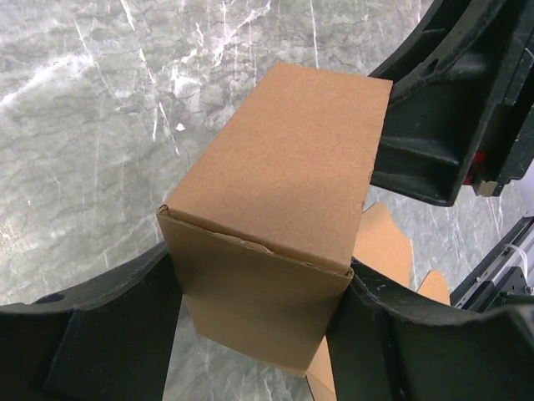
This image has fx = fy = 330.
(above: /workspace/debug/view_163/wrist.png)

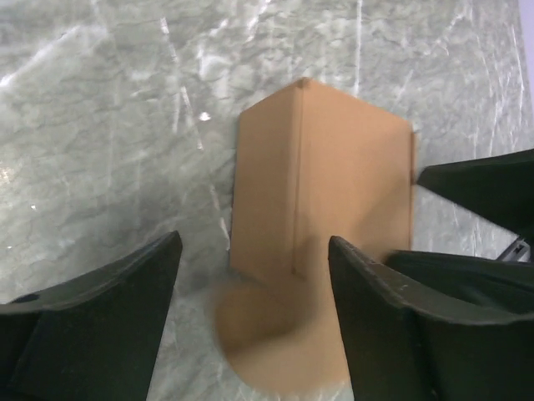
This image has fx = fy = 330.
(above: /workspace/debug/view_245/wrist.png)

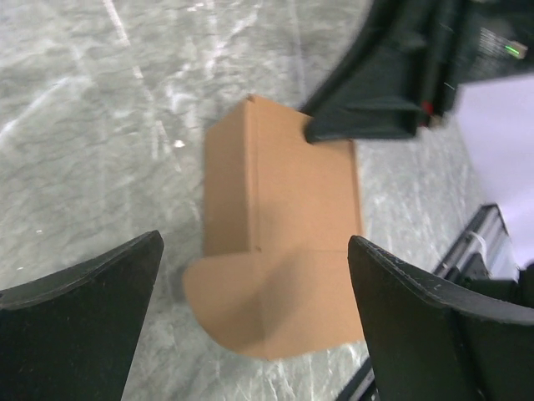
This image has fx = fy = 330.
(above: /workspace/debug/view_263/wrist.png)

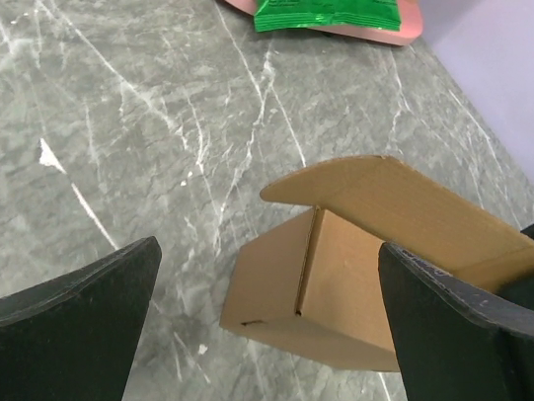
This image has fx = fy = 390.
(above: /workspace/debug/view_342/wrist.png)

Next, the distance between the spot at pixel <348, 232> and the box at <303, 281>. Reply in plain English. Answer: The Euclidean distance from the spot at pixel <348, 232> to the box at <303, 281> measures 0.041 meters.
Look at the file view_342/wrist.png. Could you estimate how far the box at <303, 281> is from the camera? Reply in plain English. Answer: The camera sees the box at <303, 281> at a depth of 0.190 meters.
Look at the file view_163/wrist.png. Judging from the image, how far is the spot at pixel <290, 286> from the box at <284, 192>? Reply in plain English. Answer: The spot at pixel <290, 286> and the box at <284, 192> are 0.029 meters apart.
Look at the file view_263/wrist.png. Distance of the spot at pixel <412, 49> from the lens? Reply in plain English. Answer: The spot at pixel <412, 49> is at a depth of 0.202 meters.
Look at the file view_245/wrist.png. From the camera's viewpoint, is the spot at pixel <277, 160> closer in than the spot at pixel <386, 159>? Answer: Yep.
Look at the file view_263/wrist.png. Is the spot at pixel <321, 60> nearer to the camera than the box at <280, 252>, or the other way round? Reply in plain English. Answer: Depth-wise, of the box at <280, 252> and the spot at pixel <321, 60>, the nearer is the box at <280, 252>.
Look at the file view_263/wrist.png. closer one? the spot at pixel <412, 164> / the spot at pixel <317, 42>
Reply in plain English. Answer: Of the spot at pixel <412, 164> and the spot at pixel <317, 42>, nearest the camera position is the spot at pixel <317, 42>.
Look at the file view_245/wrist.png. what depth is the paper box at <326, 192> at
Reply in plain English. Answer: From the lens, the paper box at <326, 192> is about 0.173 meters away.
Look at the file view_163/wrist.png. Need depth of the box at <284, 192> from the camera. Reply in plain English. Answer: The box at <284, 192> has a depth from the camera of 0.102 meters.
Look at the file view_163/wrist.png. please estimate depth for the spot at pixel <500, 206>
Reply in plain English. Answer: The depth of the spot at pixel <500, 206> is 0.520 meters.
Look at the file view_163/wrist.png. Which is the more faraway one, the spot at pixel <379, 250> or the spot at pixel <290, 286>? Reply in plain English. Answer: Given the spot at pixel <379, 250> and the spot at pixel <290, 286>, the farther one from the lens is the spot at pixel <379, 250>.
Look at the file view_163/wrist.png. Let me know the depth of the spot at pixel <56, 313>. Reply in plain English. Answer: Relative to the camera, the spot at pixel <56, 313> sits at a depth of 0.058 meters.
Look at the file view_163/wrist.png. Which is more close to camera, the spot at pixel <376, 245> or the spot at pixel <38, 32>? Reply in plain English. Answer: Comparing the spot at pixel <376, 245> with the spot at pixel <38, 32>, the nearer to the camera is the spot at pixel <38, 32>.
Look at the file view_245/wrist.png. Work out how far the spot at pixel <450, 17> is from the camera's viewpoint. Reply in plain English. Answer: The spot at pixel <450, 17> is at a depth of 0.385 meters.
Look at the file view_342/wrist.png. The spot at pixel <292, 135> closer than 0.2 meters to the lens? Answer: Nope.
